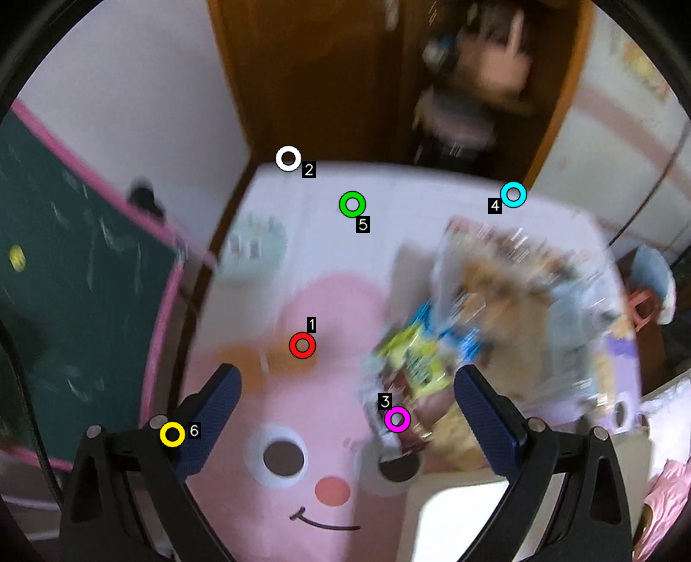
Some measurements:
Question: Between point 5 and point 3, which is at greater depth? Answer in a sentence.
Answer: Ranking point 5 and point 3 by depth, the farther comes out as point 5.

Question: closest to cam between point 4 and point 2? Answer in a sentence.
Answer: Looking at point 4 and point 2, what sits nearer the lens is point 4.

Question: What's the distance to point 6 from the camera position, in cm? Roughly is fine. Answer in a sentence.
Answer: The estimated depth of point 6 from the camera is 6 cm.

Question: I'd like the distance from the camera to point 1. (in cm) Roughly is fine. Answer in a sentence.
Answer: From the viewpoint of this photo, point 1 is 27 cm away.

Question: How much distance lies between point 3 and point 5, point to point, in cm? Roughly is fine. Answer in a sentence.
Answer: In the real scene, point 3 and point 5 are separated by 28 cm, point to point.

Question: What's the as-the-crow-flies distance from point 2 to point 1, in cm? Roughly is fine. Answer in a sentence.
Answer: The direct distance between point 2 and point 1 works out to 149 cm.

